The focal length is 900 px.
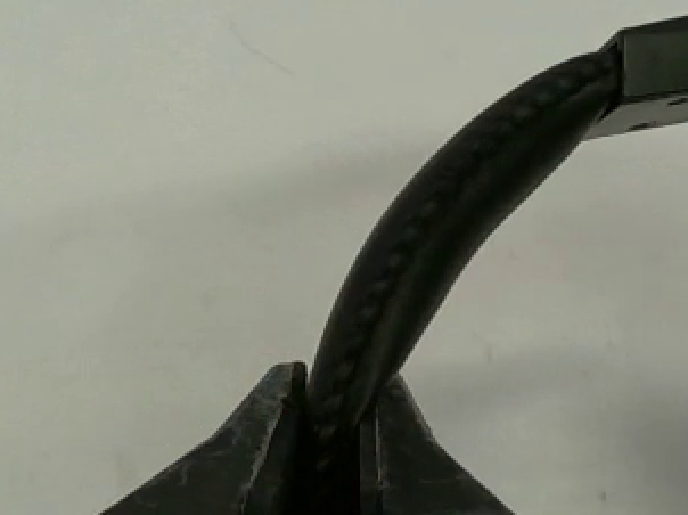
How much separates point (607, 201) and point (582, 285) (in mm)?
35

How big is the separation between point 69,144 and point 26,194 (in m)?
0.028

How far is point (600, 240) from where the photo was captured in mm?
329

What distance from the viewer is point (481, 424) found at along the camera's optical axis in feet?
1.032

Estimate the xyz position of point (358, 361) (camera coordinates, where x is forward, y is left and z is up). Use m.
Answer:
(0.118, -0.002, -0.014)

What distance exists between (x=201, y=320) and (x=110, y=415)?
0.163 feet

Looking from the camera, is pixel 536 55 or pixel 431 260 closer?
pixel 431 260

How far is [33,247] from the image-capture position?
37.1 cm

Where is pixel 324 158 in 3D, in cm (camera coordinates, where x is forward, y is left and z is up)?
(36.1, 0.7, 3.9)

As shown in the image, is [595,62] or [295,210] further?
[295,210]

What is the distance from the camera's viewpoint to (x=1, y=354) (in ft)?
1.170

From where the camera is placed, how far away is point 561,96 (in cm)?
12.8

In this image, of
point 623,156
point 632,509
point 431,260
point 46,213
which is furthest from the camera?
point 46,213

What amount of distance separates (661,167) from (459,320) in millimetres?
96

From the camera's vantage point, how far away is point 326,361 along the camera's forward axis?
11.9cm

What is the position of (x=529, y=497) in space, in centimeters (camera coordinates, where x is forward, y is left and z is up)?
(30.3, -6.4, -8.3)

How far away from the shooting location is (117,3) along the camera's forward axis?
0.404 m

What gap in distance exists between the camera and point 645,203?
13.03 inches

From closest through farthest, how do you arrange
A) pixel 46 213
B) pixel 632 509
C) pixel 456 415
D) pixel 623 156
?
pixel 632 509 < pixel 456 415 < pixel 623 156 < pixel 46 213

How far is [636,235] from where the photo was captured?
327 mm

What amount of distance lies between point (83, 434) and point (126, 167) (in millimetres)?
110

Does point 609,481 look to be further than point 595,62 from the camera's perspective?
Yes

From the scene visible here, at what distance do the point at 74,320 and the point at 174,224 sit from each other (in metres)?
0.055
